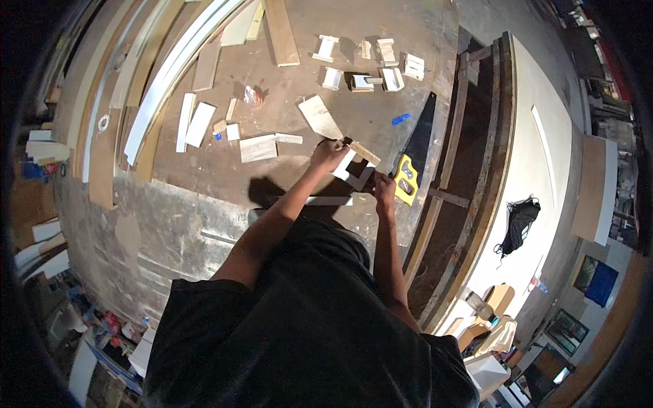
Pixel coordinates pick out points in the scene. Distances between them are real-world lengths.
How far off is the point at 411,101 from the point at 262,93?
1.549 feet

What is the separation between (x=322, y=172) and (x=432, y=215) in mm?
1064

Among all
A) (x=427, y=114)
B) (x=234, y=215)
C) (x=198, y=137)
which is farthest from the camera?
(x=234, y=215)

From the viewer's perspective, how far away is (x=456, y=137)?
1161mm

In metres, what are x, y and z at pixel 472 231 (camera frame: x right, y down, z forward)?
(0.725, 0.144, 0.893)

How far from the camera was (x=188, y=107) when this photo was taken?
0.484 m

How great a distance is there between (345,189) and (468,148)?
1.461 metres

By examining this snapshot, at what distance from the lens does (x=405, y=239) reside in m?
0.698

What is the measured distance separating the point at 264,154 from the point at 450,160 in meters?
1.182

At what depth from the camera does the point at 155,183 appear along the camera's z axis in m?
1.015

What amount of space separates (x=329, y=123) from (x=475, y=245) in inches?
34.15

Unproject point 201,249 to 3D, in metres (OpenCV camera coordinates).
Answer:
(-0.925, 0.329, 1.276)

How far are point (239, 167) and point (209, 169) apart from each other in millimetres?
102

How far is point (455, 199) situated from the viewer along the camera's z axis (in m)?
1.106

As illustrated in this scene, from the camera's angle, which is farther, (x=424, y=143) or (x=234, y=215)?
(x=234, y=215)

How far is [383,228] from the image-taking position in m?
0.518

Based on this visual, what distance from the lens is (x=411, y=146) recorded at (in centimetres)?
62.5

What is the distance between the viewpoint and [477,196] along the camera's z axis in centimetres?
89.7

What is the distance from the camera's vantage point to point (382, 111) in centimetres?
60.1

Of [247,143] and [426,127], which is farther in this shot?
[426,127]

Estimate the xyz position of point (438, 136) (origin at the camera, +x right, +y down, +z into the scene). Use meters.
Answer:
(0.368, -0.229, 0.629)

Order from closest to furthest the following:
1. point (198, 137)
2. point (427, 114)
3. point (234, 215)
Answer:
1. point (198, 137)
2. point (427, 114)
3. point (234, 215)

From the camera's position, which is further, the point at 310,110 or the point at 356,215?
the point at 356,215
